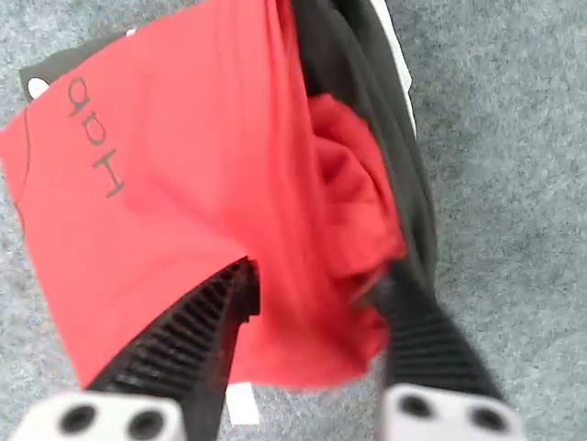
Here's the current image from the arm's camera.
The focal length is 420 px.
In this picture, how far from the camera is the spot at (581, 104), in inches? Estimated at 9 inches.
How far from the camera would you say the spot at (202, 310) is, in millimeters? About 108 millimeters.
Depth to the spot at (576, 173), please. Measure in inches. 9 inches, roughly.
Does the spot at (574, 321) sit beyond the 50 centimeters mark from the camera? no
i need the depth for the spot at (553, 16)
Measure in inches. 9 inches from the camera.
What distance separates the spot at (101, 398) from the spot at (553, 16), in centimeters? About 27 centimeters, straight-line.
